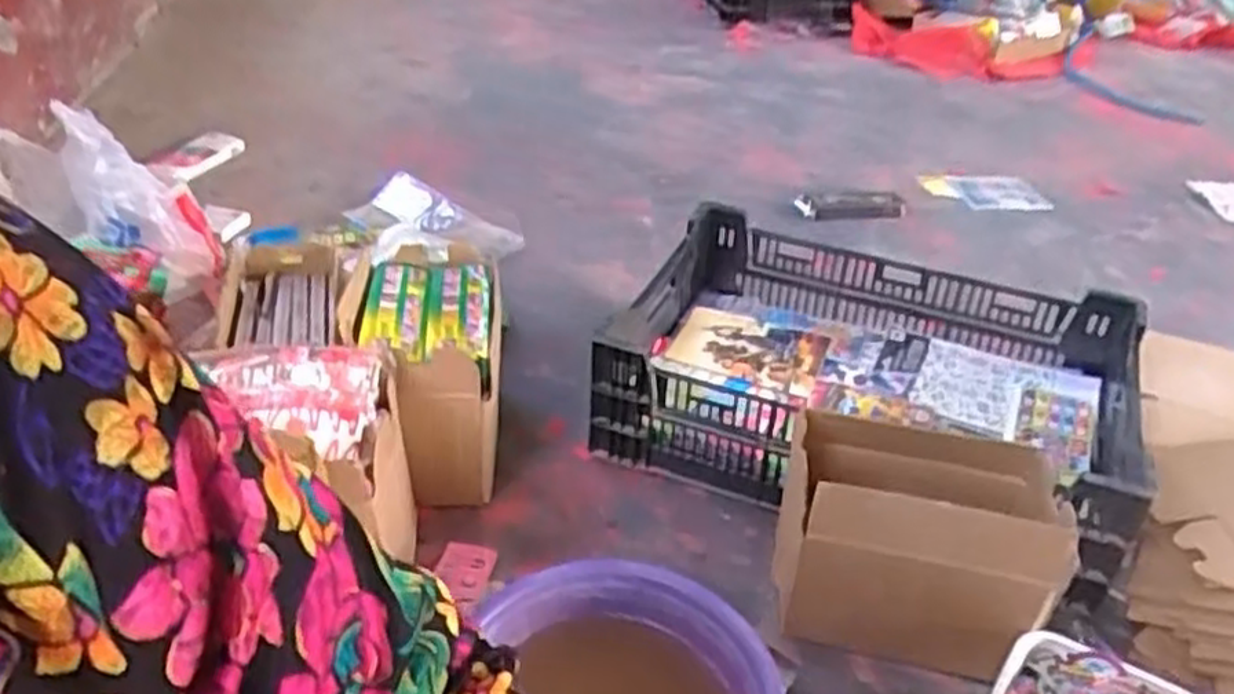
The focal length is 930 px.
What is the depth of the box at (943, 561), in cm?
92.0
